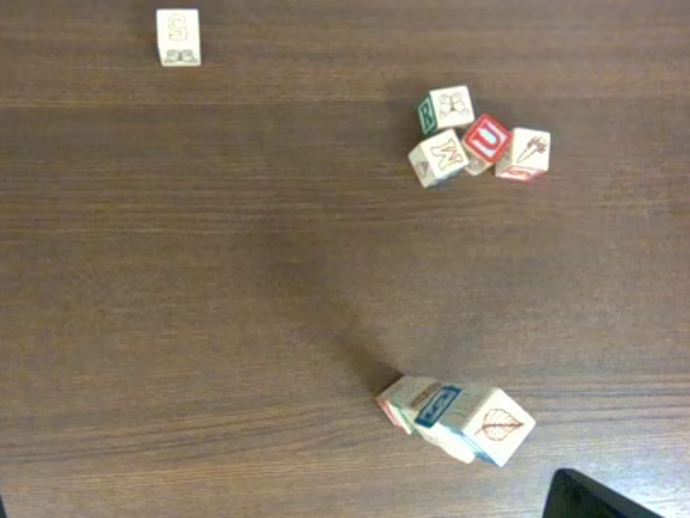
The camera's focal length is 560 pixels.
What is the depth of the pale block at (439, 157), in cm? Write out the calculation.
Real size ≈ 3.7 cm
Edges: (416, 169), (461, 146)
Size in the image = √((461 - 416)² + (169 - 146)²) = 51 px
Depth = focal length · real size / size in the image = 560 · 3.7 / 51 = 40.6 cm
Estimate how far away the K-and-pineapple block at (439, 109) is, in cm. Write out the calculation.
Real size ≈ 3.9 cm
Edges: (420, 114), (471, 103)
Size in the image = √((471 - 420)² + (114 - 103)²) = 52 px
Depth = focal length · real size / size in the image = 560 · 3.9 / 52 = 42.0 cm
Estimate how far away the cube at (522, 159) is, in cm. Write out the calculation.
Real size ≈ 3.9 cm
Edges: (520, 178), (527, 128)
Size in the image = √((527 - 520)² + (178 - 128)²) = 50 px
Depth = focal length · real size / size in the image = 560 · 3.9 / 50 = 43.7 cm
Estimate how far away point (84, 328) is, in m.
0.415
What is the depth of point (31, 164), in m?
0.419
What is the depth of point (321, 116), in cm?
44.5
